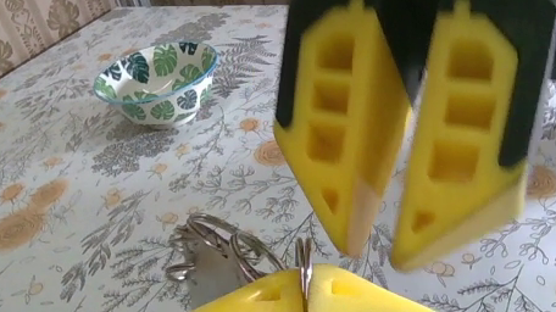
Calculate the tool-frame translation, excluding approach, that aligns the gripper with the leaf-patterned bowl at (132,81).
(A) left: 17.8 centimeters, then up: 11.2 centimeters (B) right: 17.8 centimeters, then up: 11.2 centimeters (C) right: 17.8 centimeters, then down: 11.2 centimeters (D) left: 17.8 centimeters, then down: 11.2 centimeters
(D) left: 17.8 centimeters, then down: 11.2 centimeters
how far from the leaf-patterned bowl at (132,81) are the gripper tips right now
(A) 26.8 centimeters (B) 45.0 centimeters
(B) 45.0 centimeters
